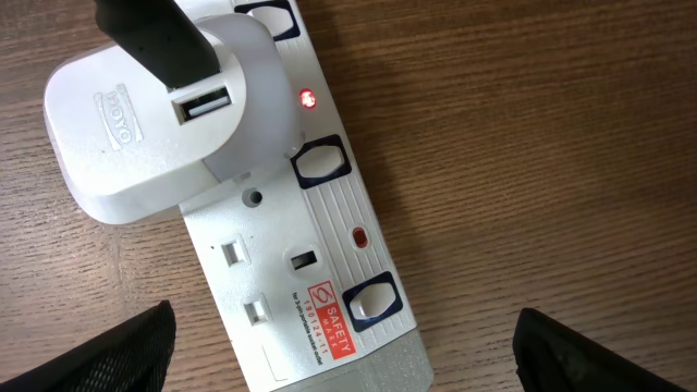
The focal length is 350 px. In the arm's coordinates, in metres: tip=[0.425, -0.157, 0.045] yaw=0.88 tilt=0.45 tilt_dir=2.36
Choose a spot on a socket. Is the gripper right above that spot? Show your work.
Socket: at (316, 272)
Where the gripper would land: (341, 295)
Error right in the image ≈ -0.008 m
Error up in the image ≈ 0.009 m
Image right, in the arm's axes = (cos(yaw), sin(yaw)) = (cos(0.88), sin(0.88)) = (0.637, 0.771)
Image up, in the arm's axes = (-sin(yaw), cos(yaw)) = (-0.771, 0.637)
Move = error right * image right + error up * image up = -0.008 * (0.637, 0.771) + 0.009 * (-0.771, 0.637) = (-0.012, 0.000) m
Goal = tip + move = (0.425, -0.157) + (-0.012, 0.000) = (0.413, -0.157) m
Length of the move = sqrt((-0.012)^2 + 0.000^2) = 0.012 m
Lined up (within 0.02 m)? 0.012 < 0.02, so yes
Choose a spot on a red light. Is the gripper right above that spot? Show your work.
Red light: at (308, 100)
Where the gripper would land: (341, 295)
Error right in the image ≈ -0.011 m
Error up in the image ≈ 0.069 m
Image right, in the arm's axes = (cos(yaw), sin(yaw)) = (cos(0.88), sin(0.88)) = (0.637, 0.771)
Image up, in the arm's axes = (-sin(yaw), cos(yaw)) = (-0.771, 0.637)
Move = error right * image right + error up * image up = -0.011 * (0.637, 0.771) + 0.069 * (-0.771, 0.637) = (-0.060, 0.035) m
Goal = tip + move = (0.425, -0.157) + (-0.060, 0.035) = (0.365, -0.122) m
Length of the move = sqrt((-0.060)^2 + 0.035^2) = 0.069 m
Lined up (within 0.02 m)? 0.069 >= 0.02, so no
